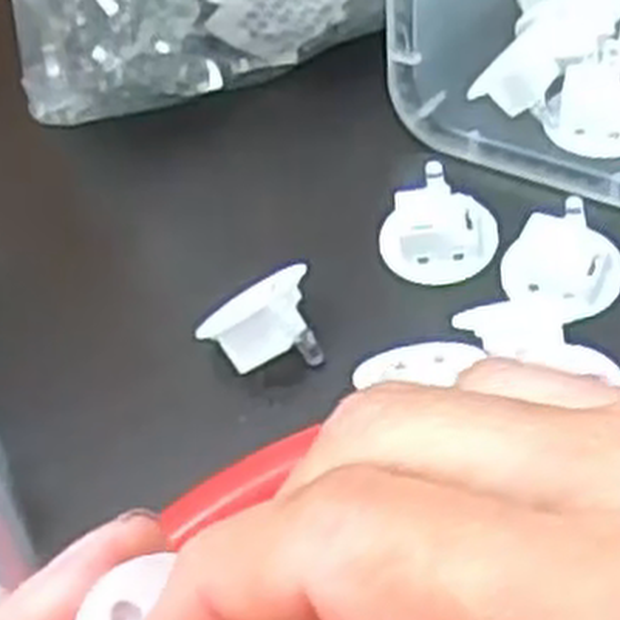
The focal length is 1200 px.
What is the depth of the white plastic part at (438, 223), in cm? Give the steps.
Edge pixels: (394, 194), (475, 275)
True size ≈ 3.2 cm
Size in the image = √((475 - 394)² + (275 - 194)²) = 115 px
Depth = focal length × true size / size in the image = 1200 × 3.2 / 115 = 33.4 cm
